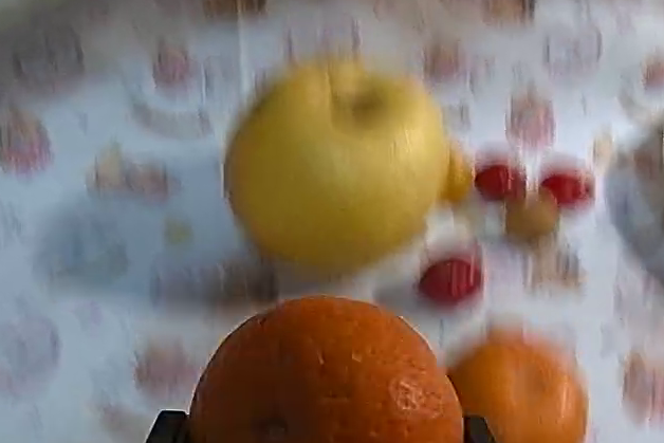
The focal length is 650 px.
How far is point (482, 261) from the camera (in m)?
0.275
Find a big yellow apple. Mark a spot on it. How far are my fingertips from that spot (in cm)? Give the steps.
Where the fingertips would meet: at (313, 429), depth ≈ 13.1 cm
Big yellow apple: at (338, 153), depth ≈ 22.3 cm
Ahead = object depth − fingertip depth = 22.3 − 13.1 = 9.2 cm
Right of the fingertips ≈ 0.8 cm
Down from the fingertips ≈ -7.2 cm
Total distance = √(ahead² + right² + down²) = √(9.2² + 0.8² + (-7.2)²) = 11.7 cm
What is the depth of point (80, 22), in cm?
27.6
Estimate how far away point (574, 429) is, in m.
0.180
